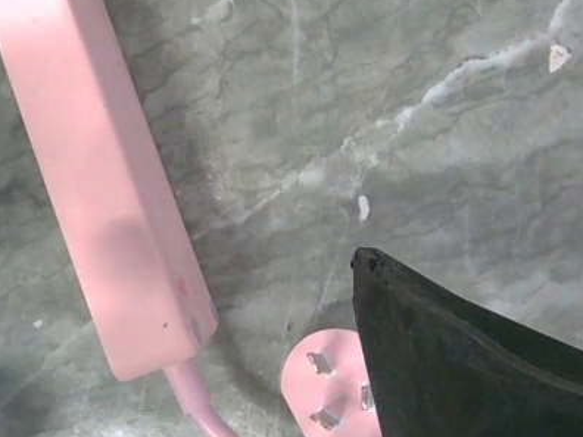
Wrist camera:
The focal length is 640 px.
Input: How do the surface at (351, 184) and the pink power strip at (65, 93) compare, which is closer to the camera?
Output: The pink power strip at (65, 93).
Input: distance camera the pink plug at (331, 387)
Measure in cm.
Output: Approx. 20.2 centimeters.
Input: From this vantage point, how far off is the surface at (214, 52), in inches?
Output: Approx. 8.6 inches.
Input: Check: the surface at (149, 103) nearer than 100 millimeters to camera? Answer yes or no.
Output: No.
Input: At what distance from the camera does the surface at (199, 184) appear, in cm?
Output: Approx. 22.4 centimeters.
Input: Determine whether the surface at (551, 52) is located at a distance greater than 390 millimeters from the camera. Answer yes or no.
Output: No.
